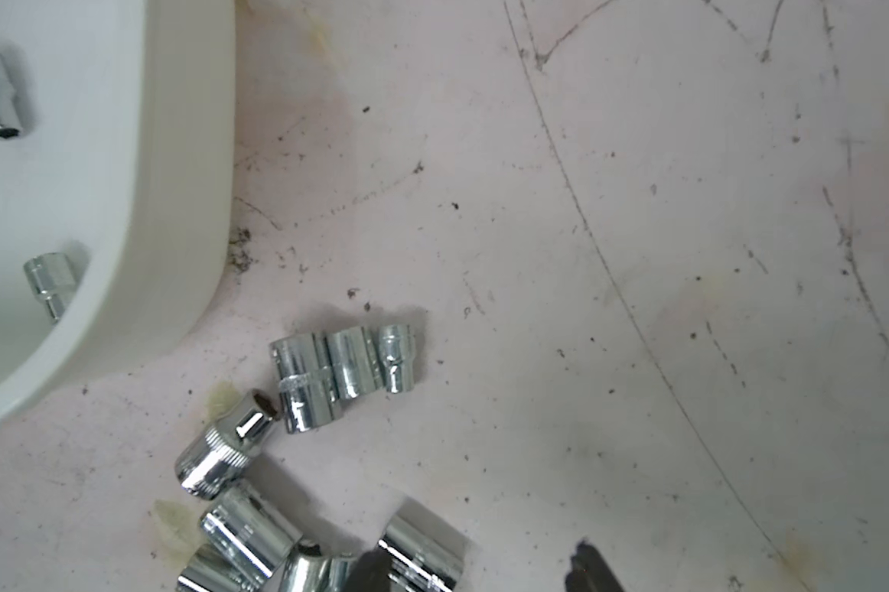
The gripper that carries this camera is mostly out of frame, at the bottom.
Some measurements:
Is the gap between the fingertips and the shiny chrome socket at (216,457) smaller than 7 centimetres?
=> No
